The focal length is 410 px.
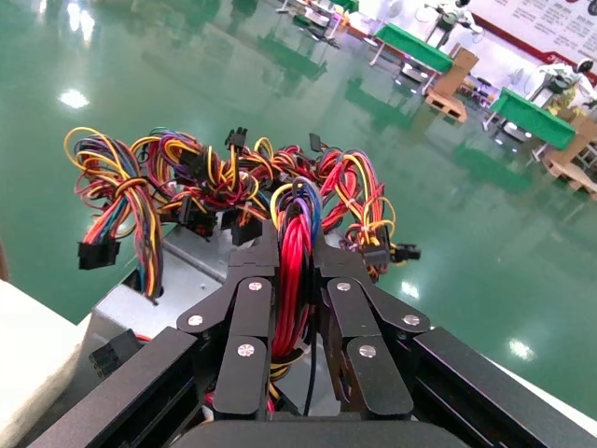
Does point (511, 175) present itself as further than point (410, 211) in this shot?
Yes

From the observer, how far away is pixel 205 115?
2.500m

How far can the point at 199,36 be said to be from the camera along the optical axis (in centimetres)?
344.1

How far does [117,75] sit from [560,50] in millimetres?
6033

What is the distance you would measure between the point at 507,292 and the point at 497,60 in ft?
14.613

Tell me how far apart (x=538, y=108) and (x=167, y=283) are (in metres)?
5.696

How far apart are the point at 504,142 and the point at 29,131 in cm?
490.4

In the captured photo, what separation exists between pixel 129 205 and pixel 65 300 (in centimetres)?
117.0

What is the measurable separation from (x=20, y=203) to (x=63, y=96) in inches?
32.41

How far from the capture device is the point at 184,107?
2.459m

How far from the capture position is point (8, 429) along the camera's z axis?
1.442 ft

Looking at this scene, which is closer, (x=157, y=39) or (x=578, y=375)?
(x=578, y=375)

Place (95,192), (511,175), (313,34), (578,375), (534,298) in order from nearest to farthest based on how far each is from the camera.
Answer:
(95,192), (578,375), (534,298), (511,175), (313,34)

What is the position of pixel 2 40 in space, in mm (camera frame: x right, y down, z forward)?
(-1637, -1016, 2117)

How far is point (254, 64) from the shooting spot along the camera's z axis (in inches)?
138.10

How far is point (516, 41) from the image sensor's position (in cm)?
599.3

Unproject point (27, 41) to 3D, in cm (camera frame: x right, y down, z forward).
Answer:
(-155.5, -104.9, 221.0)

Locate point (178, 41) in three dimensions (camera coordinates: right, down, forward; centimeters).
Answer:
(-94.8, -144.0, 314.8)

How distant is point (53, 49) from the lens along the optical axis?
2280mm

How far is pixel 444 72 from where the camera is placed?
523.3 cm

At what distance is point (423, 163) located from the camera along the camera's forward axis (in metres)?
3.505

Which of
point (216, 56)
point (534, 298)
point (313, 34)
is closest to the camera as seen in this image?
point (534, 298)
